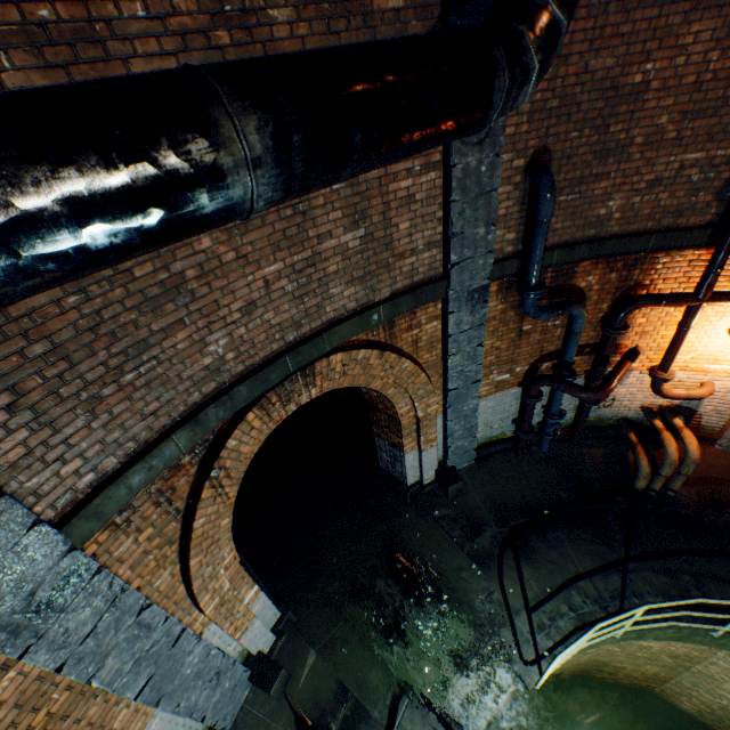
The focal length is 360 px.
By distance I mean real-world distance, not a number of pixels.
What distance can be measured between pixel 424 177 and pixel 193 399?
3489mm

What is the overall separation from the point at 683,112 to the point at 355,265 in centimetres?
433

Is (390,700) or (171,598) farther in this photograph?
(390,700)

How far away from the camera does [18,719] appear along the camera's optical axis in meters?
2.80

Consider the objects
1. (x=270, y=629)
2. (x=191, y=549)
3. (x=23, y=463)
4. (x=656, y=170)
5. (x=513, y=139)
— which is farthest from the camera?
(x=270, y=629)

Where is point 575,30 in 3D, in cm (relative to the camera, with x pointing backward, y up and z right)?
(-380, 348, 219)

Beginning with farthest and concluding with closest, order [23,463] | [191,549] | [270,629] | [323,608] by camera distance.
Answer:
[323,608] > [270,629] > [191,549] > [23,463]

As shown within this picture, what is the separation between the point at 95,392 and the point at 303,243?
2.30 meters

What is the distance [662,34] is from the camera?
3.92 meters

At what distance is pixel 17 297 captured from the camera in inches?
52.9

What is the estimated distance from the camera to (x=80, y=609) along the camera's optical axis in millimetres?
2920

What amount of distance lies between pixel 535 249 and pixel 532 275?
372 mm

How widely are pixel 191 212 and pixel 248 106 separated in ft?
1.64

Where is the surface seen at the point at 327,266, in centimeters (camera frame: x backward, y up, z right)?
(-411, 111, -42)

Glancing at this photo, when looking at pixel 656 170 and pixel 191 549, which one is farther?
pixel 656 170

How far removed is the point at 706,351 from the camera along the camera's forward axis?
6363 millimetres

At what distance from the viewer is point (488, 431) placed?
25.2 ft

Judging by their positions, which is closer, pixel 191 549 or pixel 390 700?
pixel 191 549

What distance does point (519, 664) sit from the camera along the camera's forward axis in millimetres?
5629

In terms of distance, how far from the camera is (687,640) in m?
5.98

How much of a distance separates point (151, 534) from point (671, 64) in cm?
749

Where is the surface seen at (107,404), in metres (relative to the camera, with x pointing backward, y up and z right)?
(-2.95, -0.32, -2.08)

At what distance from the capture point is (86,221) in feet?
4.22
